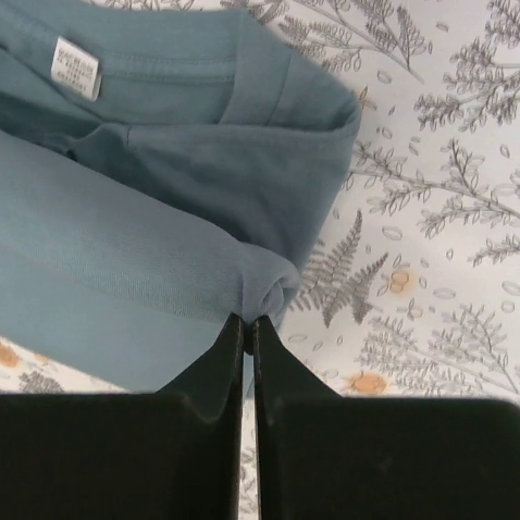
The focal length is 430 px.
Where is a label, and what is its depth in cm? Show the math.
Pixel: (75, 65)
Edges: (52, 57), (101, 82)
Apparent span = √((101 - 52)² + (82 - 57)²) = 55 px
Physical span ≈ 2.6 cm
Distance = focal length × physical span / apparent span = 430 × 2.6 / 55 = 20.3 cm
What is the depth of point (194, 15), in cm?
18.4
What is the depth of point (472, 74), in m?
0.170
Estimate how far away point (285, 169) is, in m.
0.202
